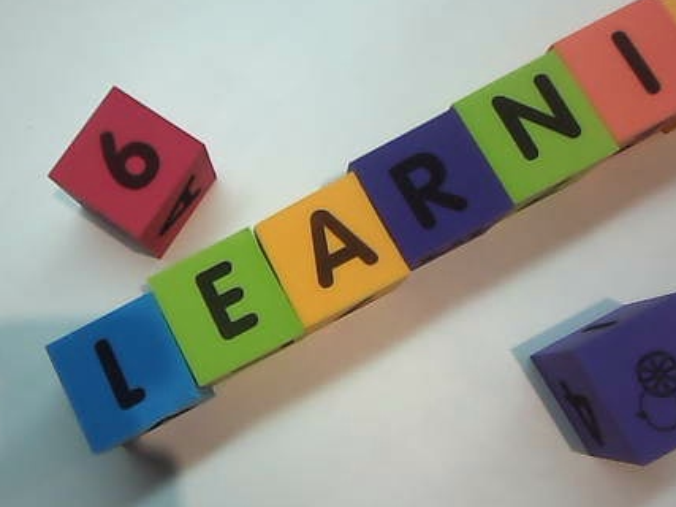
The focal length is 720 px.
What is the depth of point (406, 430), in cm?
33.3
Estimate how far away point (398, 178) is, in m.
0.300
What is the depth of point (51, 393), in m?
0.350
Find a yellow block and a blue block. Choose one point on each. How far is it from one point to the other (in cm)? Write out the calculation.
Yellow block: at (333, 257), depth ≈ 29.8 cm
Blue block: at (122, 369), depth ≈ 29.8 cm
Difference across the image ≈ 9.9 cm
Depth difference = 29.8 - 29.8 = 0.0 cm
Distance = sqrt(difference across the image^2 + depth difference^2) = sqrt(9.9^2 + 0.0^2) = 9.9 cm
